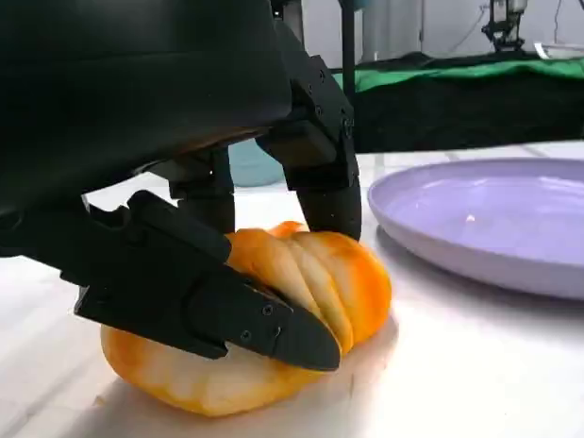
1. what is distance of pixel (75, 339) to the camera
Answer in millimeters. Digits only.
168
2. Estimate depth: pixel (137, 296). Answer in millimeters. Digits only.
81
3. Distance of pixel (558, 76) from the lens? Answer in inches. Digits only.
25.9
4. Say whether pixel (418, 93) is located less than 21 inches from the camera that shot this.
no
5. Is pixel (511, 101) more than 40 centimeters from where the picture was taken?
yes
